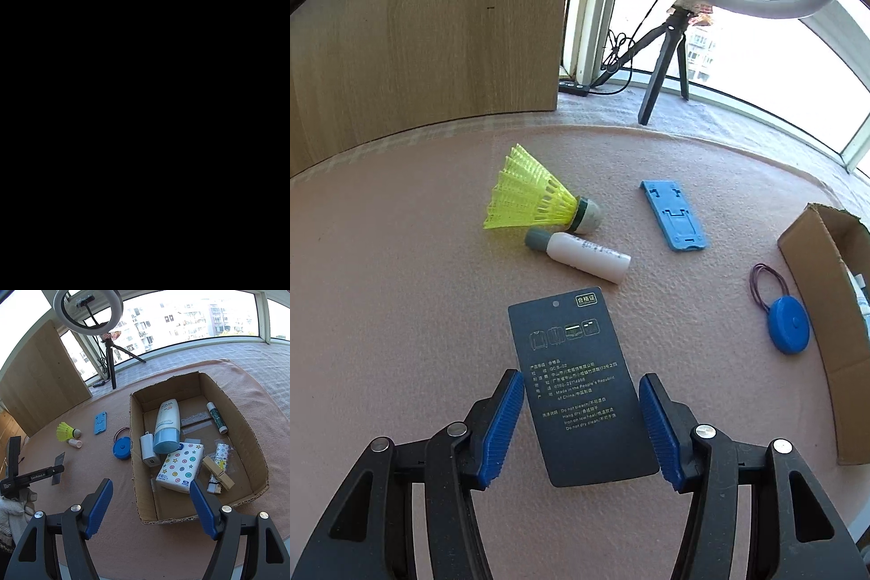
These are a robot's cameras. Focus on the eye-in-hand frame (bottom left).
Estimate how far from the lens the white charger at [149, 450] is. Use inches. Answer: Maybe 8.7 inches.
Need the closer of pixel [250, 474] and the card at [60, 459] to the camera. Answer: Pixel [250, 474] is closer.
The sunscreen tube at [168, 426] vs the clothespin at [218, 473]: how much deeper into the scene is the first, in inches? Answer: 2.2 inches farther.
Looking at this photo, what's the depth of the tissue pack at [181, 466], in inches? Answer: About 7.3 inches.
how far away is the white charger at [149, 450] from the sunscreen tube at [168, 426]
Use inches. Answer: 2.0 inches
Which one is farther, camera-wise: the glue stick at [217, 418] or the cardboard box at [246, 428]? Answer: That's the glue stick.
Determine the distance from the glue stick at [217, 418] to pixel [104, 485]. Use inches. Answer: approx 8.7 inches
